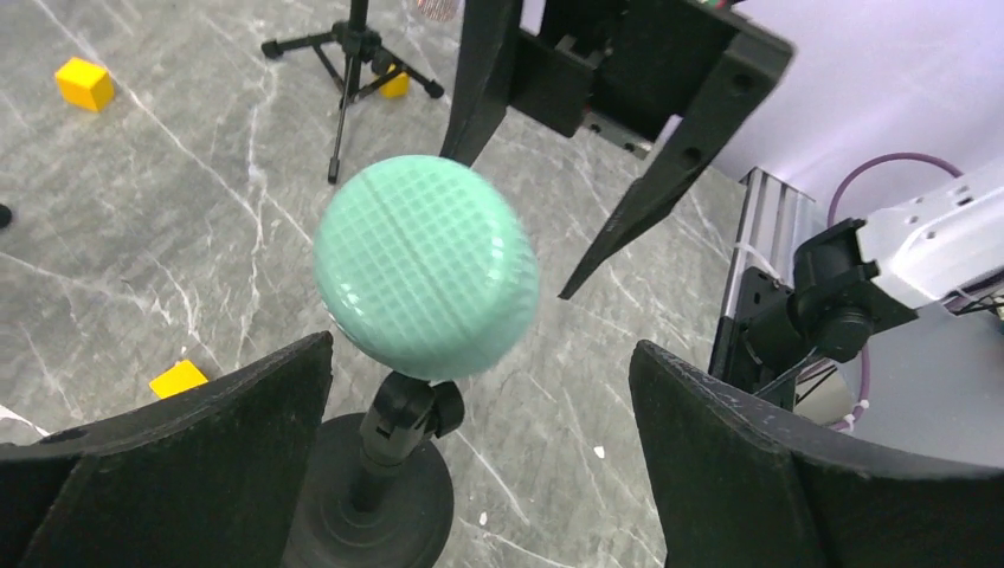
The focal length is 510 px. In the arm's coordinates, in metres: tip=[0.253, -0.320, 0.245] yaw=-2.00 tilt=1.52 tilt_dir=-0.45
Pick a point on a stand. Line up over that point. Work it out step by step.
Stand: pixel (374, 509)
Going straight down, the gripper lands at: (428, 438)
Gap right in the image ~ -0.009 m
Gap up in the image ~ -0.003 m
Image right, in the arm's axes = (cos(yaw), sin(yaw)) = (cos(-2.00), sin(-2.00)) = (-0.416, -0.909)
Image up, in the arm's axes = (-sin(yaw), cos(yaw)) = (0.909, -0.416)
Move = gap right * image right + gap up * image up = -0.009 * (-0.416, -0.909) + (-0.003) * (0.909, -0.416) = (0.001, 0.009) m
Goal = tip + move = (0.253, -0.320) + (0.001, 0.009) = (0.254, -0.311) m
Length of the move = sqrt(0.001**2 + 0.009**2) = 0.009 m
Lined up already (within 0.02 m)? 0.009 < 0.02, so yes
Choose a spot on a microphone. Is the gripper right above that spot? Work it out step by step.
Microphone: pixel (426, 275)
Going straight down, the gripper lands at: (428, 438)
Gap right in the image ~ -0.024 m
Gap up in the image ~ -0.022 m (measured parallel to the ground, though from here the point appears above the landing spot)
Image right, in the arm's axes = (cos(yaw), sin(yaw)) = (cos(-2.00), sin(-2.00)) = (-0.416, -0.909)
Image up, in the arm's axes = (-sin(yaw), cos(yaw)) = (0.909, -0.416)
Move = gap right * image right + gap up * image up = -0.024 * (-0.416, -0.909) + (-0.022) * (0.909, -0.416) = (-0.010, 0.031) m
Goal = tip + move = (0.253, -0.320) + (-0.010, 0.031) = (0.243, -0.289) m
Length of the move = sqrt((-0.010)**2 + 0.031**2) = 0.033 m
Lined up (within 0.02 m)? 0.033 >= 0.02, so no
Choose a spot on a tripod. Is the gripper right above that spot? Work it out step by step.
Tripod: pixel (360, 42)
Going straight down, the gripper lands at: (428, 438)
Gap right in the image ~ -0.083 m
Gap up in the image ~ 0.350 m
Image right, in the arm's axes = (cos(yaw), sin(yaw)) = (cos(-2.00), sin(-2.00)) = (-0.416, -0.909)
Image up, in the arm's axes = (-sin(yaw), cos(yaw)) = (0.909, -0.416)
Move = gap right * image right + gap up * image up = -0.083 * (-0.416, -0.909) + 0.350 * (0.909, -0.416) = (0.353, -0.070) m
Goal = tip + move = (0.253, -0.320) + (0.353, -0.070) = (0.606, -0.390) m
Length of the move = sqrt(0.353**2 + (-0.070)**2) = 0.360 m
Lined up (within 0.02 m)? 0.360 >= 0.02, so no
